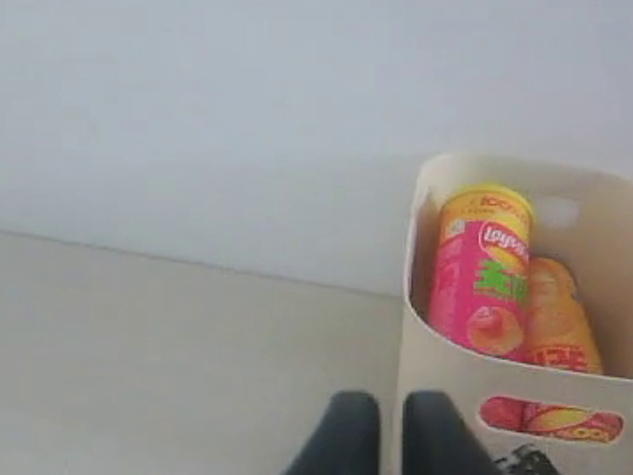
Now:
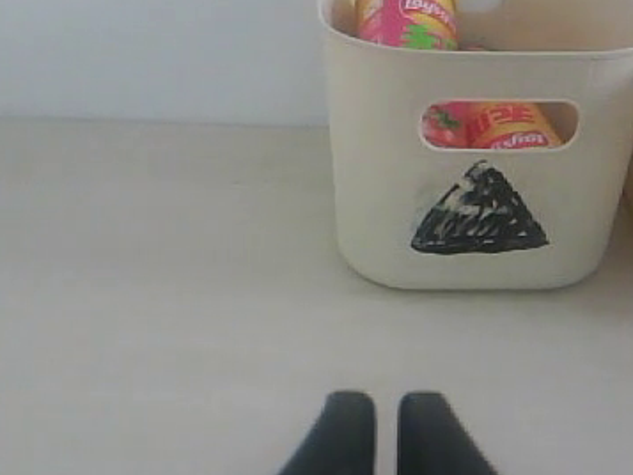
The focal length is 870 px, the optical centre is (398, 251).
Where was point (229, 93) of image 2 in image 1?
[313, 257]
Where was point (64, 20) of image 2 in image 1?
[177, 180]
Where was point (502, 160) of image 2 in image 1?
[548, 446]
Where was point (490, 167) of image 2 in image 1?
[536, 450]
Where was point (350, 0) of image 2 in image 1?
[435, 208]
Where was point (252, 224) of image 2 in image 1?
[316, 415]
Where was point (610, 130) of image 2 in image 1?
out of view
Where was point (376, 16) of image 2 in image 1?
[457, 241]
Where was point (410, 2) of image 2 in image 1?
[490, 234]
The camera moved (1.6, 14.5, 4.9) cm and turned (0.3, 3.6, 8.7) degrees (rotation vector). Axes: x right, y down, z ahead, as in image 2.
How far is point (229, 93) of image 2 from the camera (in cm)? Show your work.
In image 1: (313, 257)
Lens distortion: small
Corrected for the turn = (313, 257) rotated by (-0.3, -3.6, -8.7) degrees = (260, 279)
Shift in y = 279 - 93 = 186 px
Pixels from centre = 279 - 251 = 28 px
Depth = (focal length * move down - pixels from centre * move ahead) / shift = (870 * 14.5 - 28 * 4.9) / 186 = (12615 - 137.2) / 186 = 12477.8 / 186 = 67.1 cm
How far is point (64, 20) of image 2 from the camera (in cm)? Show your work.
In image 1: (177, 180)
Lens distortion: small
Corrected for the turn = (177, 180) rotated by (-0.3, -3.6, -8.7) degrees = (110, 222)
Shift in y = 222 - 20 = 202 px
Pixels from centre = 222 - 251 = -29 px
Depth = (focal length * move down - pixels from centre * move ahead) / shift = (870 * 14.5 - (-29) * 4.9) / 202 = (12615 - (-142.1)) / 202 = 12757.1 / 202 = 63.2 cm
